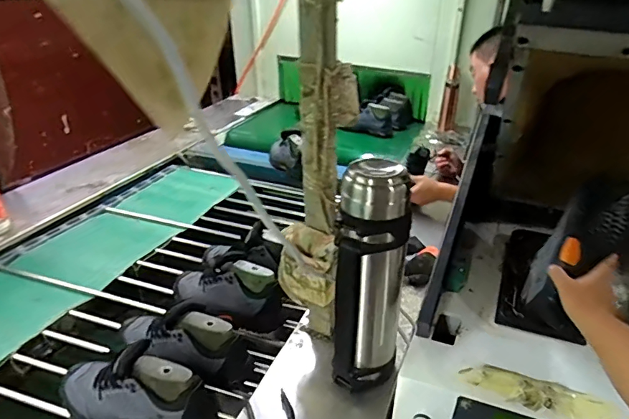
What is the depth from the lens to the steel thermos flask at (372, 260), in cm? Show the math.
Opposite edges: (379, 158), (359, 390)
Physical span across the view ≈ 37.8 cm
Span in pixels = √((379 − 359)² + (390 − 158)²) = 233 px
Focal length ≈ 450 px
Depth = focal length × physical span ÷ span in pixels = 450 × 37.8 ÷ 233 = 73.0 cm
